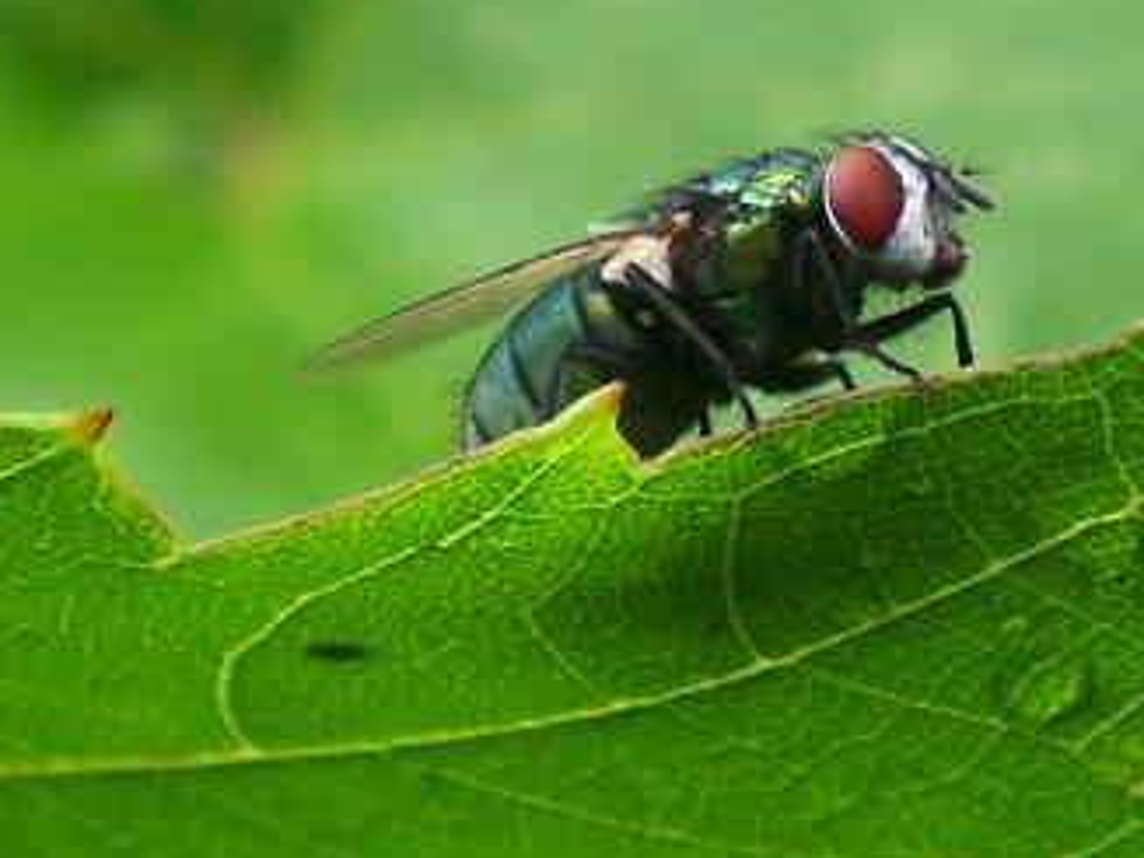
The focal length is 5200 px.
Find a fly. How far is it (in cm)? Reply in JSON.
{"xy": [708, 295], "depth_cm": 7.5}
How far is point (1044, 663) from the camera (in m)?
0.057
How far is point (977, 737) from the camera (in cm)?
5.8
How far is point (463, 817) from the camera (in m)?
0.058
